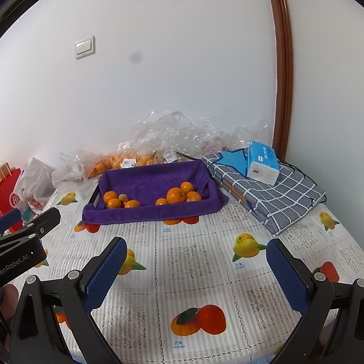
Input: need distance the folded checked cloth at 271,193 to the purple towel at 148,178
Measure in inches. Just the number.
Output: 14.6
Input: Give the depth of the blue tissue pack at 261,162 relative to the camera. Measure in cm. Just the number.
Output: 43.3
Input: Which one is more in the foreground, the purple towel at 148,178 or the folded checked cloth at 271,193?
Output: folded checked cloth
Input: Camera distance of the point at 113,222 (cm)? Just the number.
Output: 38.7
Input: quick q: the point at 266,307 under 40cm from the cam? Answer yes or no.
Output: yes
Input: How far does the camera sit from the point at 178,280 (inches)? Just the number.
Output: 10.2
